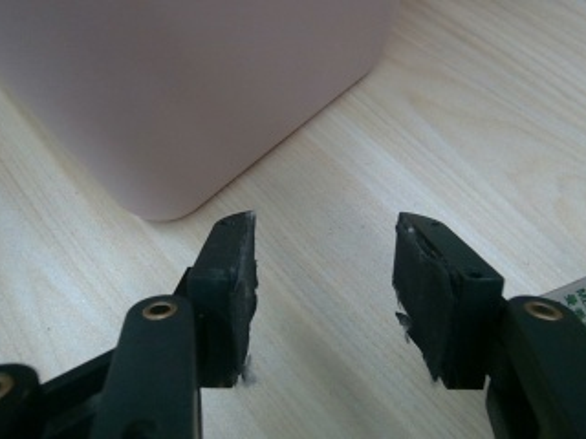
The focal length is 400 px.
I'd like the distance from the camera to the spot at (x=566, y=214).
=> 16.5cm
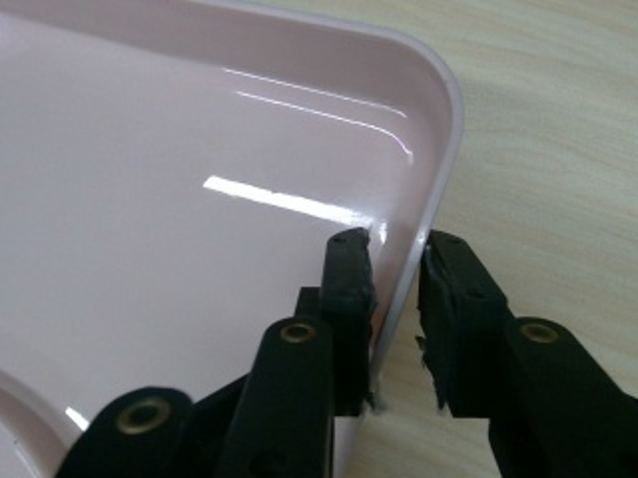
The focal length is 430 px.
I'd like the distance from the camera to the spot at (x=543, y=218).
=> 17.8cm
